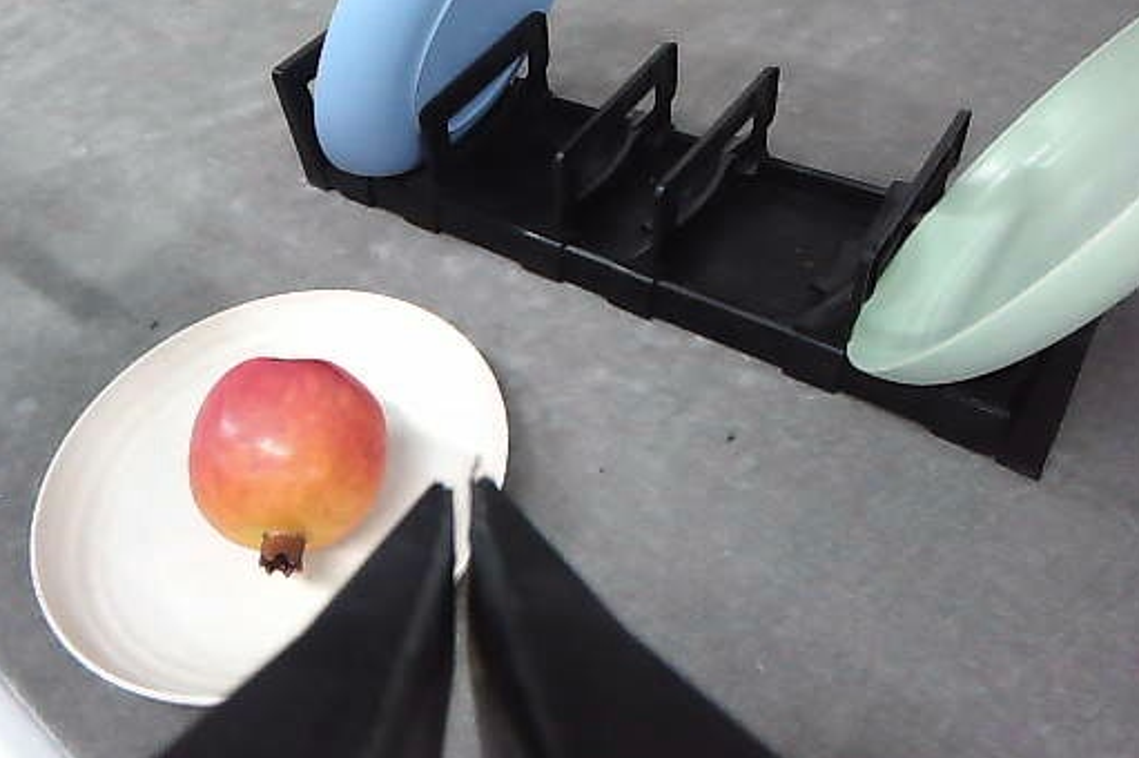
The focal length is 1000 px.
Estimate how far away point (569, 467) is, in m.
0.43
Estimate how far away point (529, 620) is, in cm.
8.7
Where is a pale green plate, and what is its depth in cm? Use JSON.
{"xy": [1050, 266], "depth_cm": 29.2}
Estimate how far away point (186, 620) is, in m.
0.40
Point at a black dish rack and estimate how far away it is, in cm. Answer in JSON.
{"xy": [703, 232], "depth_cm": 50.1}
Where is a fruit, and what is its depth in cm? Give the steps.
Position in the image: (288, 433)
Endpoints: (221, 532), (351, 376)
Apparent size = √((351 − 221)² + (532 − 376)²) = 203 px
Physical size ≈ 7.8 cm
Distance from the camera = focal length × physical size ÷ apparent size = 1000 × 7.8 ÷ 203 = 38.4 cm
